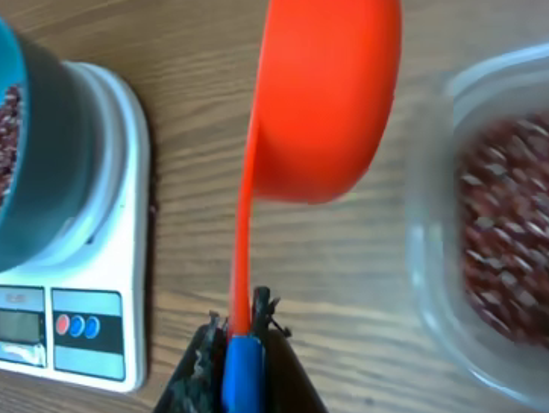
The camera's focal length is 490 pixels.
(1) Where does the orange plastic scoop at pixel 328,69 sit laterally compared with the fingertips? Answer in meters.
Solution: right 0.016 meters
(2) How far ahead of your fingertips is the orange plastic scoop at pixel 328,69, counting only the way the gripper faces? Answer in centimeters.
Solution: 3.3 centimeters
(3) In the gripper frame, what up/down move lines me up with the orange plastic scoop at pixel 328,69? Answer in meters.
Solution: up 0.047 meters
